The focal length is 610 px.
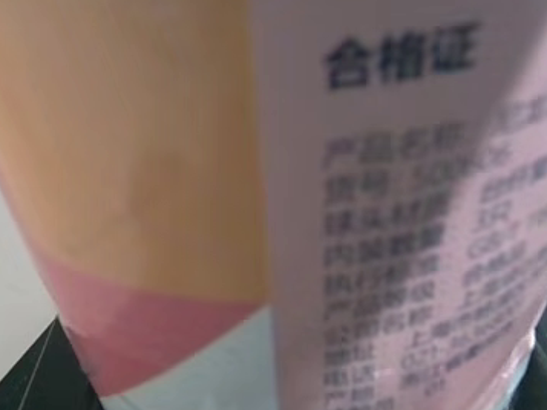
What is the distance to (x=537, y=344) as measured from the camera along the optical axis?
0.207 feet

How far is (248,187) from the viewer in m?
0.047

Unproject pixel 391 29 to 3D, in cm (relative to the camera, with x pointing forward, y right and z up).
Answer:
(4.2, 0.8, 1.2)

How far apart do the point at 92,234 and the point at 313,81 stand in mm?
25

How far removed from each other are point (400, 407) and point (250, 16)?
0.036m

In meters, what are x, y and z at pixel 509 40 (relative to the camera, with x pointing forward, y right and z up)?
(0.045, 0.017, 0.012)

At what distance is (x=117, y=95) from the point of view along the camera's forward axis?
0.045 m

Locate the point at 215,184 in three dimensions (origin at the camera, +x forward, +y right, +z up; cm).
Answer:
(4.7, -0.5, 0.2)

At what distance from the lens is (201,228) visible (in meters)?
0.050

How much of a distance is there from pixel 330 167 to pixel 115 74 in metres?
0.017

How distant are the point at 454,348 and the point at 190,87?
0.107ft

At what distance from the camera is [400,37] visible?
0.140 ft

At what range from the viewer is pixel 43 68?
1.81 inches

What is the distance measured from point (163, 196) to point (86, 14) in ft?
0.048

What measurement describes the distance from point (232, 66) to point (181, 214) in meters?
0.013

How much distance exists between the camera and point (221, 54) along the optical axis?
0.139ft

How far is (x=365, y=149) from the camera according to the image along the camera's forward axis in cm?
4.6

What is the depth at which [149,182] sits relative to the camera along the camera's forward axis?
49 mm
